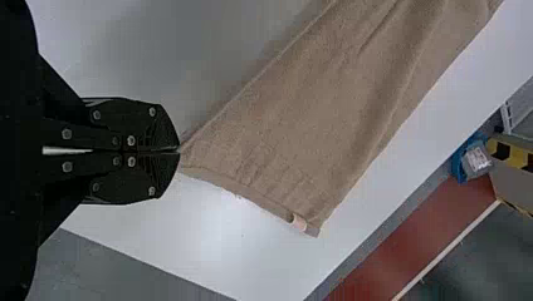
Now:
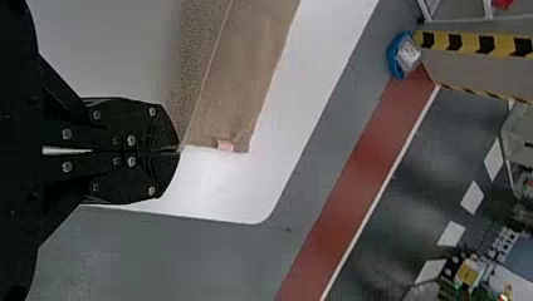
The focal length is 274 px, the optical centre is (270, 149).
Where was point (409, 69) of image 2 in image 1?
[472, 174]
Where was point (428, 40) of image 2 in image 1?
[502, 152]
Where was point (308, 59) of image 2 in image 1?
[393, 162]
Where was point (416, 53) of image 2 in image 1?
[486, 161]
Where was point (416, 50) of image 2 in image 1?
[486, 159]
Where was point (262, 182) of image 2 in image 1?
[298, 274]
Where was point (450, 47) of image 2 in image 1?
[527, 167]
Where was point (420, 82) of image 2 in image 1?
[480, 191]
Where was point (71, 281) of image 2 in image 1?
[69, 272]
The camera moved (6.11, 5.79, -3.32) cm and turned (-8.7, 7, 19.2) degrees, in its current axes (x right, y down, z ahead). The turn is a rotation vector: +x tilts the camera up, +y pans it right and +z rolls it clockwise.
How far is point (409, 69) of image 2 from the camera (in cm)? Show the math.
Same point in image 1: (472, 174)
Lens distortion: small
Without the rotation = (472, 174) rotated by (8.7, -7, -19.2) degrees = (418, 74)
Disparity in x = 418 - 409 = 9 px, too small to triangulate
Estimated depth ≈ 201.5 cm
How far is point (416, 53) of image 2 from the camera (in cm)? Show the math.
Same point in image 1: (486, 161)
Lens distortion: small
Without the rotation = (486, 161) rotated by (8.7, -7, -19.2) degrees = (427, 58)
Disparity in x = 427 - 416 = 11 px
Pixels from centre = 427 - 270 = 157 px
Depth = (focal length × move right - pixels from centre × move ahead) / disparity = (274 × 6.11 - 157 × (-3.32)) / 11 = (1674.14 - (-521.24)) / 11 = 2195.38 / 11 = 199.6 cm
